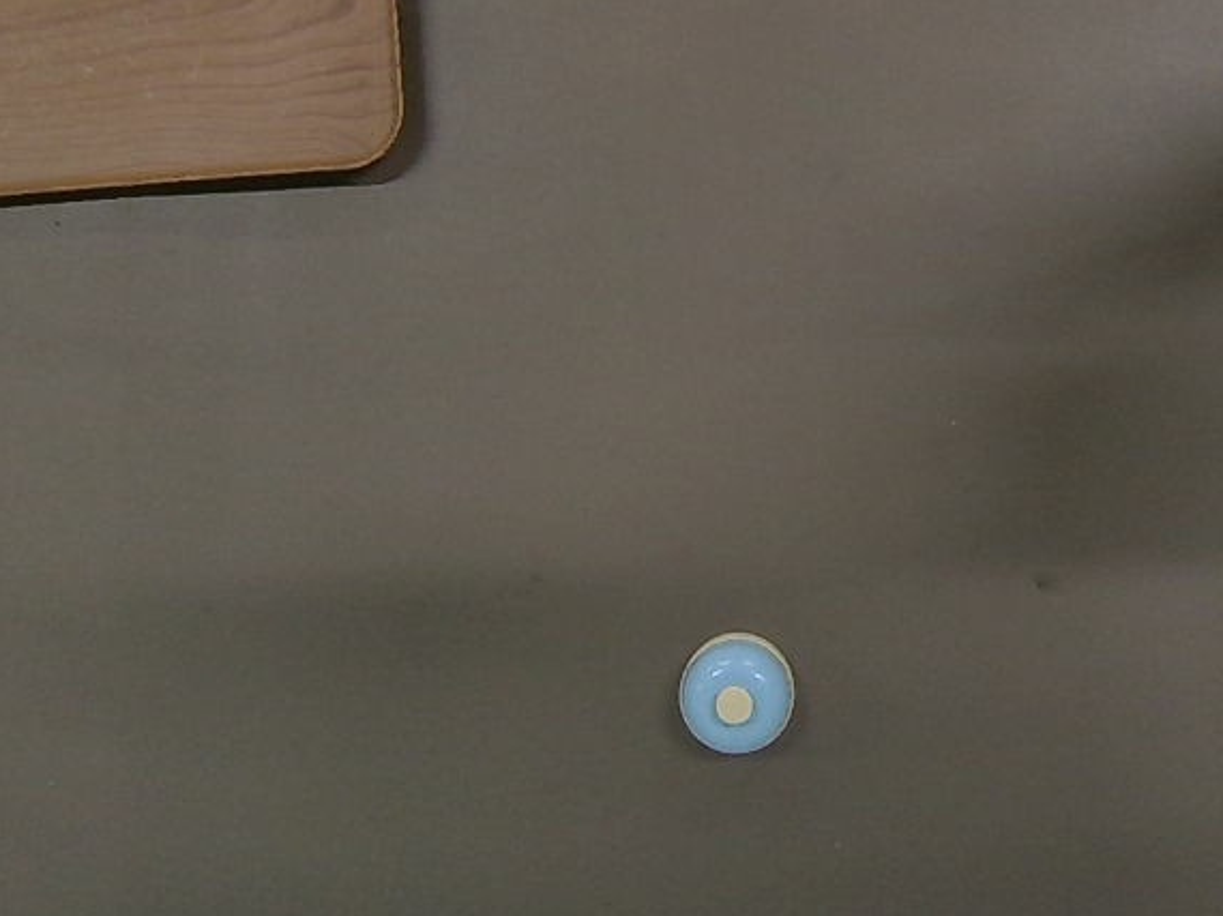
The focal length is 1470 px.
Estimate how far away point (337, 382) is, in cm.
84.6
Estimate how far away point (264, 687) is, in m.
0.829
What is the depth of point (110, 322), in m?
0.843
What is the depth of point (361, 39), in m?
0.851
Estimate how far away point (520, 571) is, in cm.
83.9
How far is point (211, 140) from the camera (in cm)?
84.8
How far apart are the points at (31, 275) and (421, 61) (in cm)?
25.4
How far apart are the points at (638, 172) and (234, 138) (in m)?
0.233
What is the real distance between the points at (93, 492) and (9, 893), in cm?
22.2
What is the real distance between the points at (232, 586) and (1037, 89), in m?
0.545
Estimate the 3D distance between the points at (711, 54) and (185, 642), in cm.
44.8
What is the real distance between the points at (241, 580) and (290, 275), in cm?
17.5
